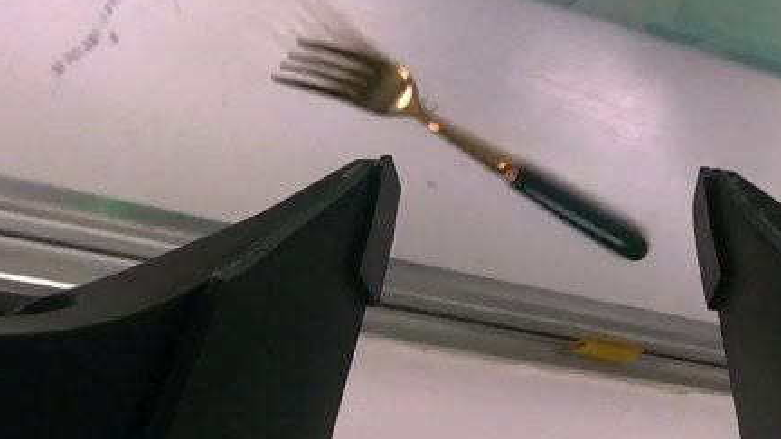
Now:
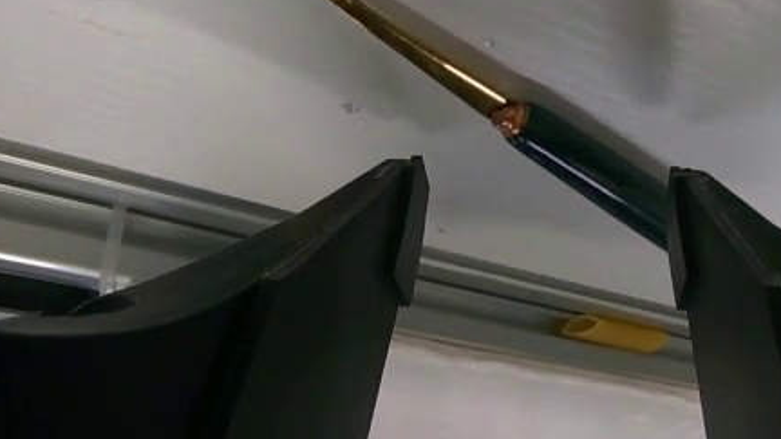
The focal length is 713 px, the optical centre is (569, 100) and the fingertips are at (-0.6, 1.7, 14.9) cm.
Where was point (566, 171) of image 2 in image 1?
[547, 205]
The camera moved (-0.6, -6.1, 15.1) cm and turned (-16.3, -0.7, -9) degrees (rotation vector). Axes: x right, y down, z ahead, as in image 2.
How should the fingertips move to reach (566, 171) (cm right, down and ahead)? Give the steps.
Same point in image 1: (547, 205)
Lens distortion: small
Corrected for the turn = (547, 205) rotated by (16.3, 0.7, 9) degrees = (556, -2)
Disparity in y = -2 - 171 = -173 px
Pixels from centre = -2 - 100 = -102 px
Depth = (focal length · move down - pixels from centre · move ahead) / disparity = (713 · (-6.1) - (-102) · 15.1) / (-173) = (-4349.3 - (-1540.2)) / (-173) = -2809.1 / (-173) = 16.2 cm
Right of the camera = (x - centre x) · depth / focal length = (566 - 569) · 16.2 / 713 = -0.1 cm
Down from the camera = (y - centre y) · depth / focal length = (171 - 100) · 16.2 / 713 = 1.6 cm
From the fingertips = (right, down, depth) - fingertips = (-0.1, 1.6, 16.2) - (-0.6, 1.7, 14.9) = (0.5, -0.1, 1.3) cm
Is that point where the fingertips would close? maybe
